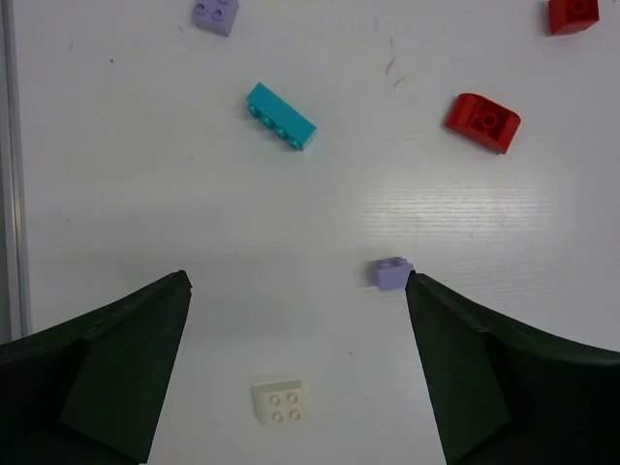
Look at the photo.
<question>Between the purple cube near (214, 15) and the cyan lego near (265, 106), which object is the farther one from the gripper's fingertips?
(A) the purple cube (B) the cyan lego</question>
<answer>A</answer>
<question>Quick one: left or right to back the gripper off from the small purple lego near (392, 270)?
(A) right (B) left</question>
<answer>B</answer>
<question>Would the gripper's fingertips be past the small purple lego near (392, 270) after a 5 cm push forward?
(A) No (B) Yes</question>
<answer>A</answer>
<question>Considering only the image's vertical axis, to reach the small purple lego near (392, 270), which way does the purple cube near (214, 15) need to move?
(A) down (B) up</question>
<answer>A</answer>
